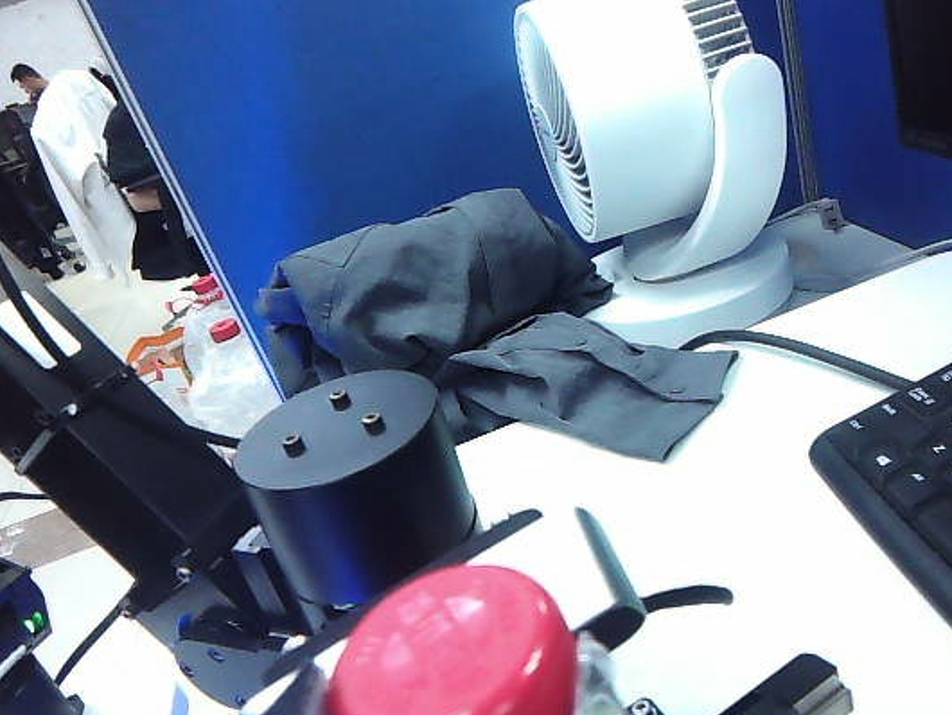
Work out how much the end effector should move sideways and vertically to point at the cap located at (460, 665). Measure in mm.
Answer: Right: 2 mm, up: 3 mm.
